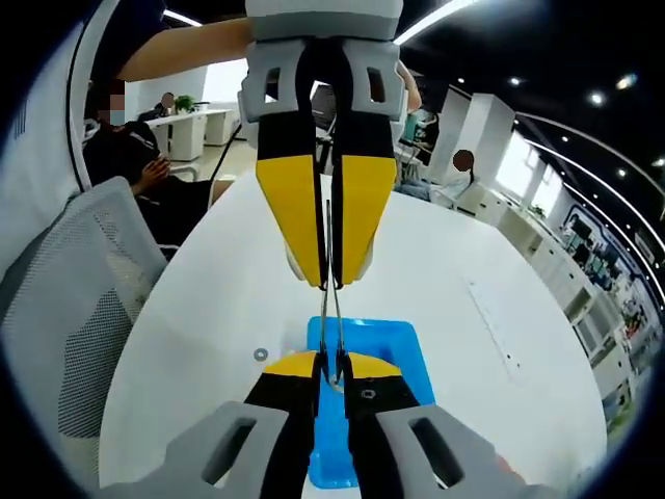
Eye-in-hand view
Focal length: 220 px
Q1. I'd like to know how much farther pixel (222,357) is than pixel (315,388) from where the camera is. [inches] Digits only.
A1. 4.8

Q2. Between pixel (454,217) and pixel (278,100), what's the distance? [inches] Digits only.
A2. 34.7

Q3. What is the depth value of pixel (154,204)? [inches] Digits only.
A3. 25.1

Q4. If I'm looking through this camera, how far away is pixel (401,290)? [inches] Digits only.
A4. 14.3

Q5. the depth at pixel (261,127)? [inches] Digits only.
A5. 2.8

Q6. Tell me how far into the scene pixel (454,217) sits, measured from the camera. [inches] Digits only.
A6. 31.1

